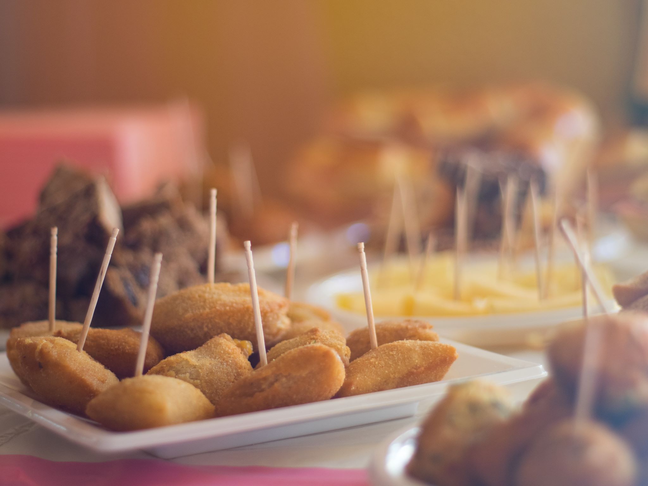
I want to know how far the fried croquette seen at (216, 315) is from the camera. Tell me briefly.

Roughly 0.575 m.

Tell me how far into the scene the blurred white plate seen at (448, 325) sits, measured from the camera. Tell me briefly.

Depth: 0.684 m.

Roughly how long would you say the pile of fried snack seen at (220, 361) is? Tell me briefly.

It's 0.203 m long.

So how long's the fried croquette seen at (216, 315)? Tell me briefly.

Roughly 0.067 m.

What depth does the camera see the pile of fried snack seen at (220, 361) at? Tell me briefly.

Depth: 0.542 m.

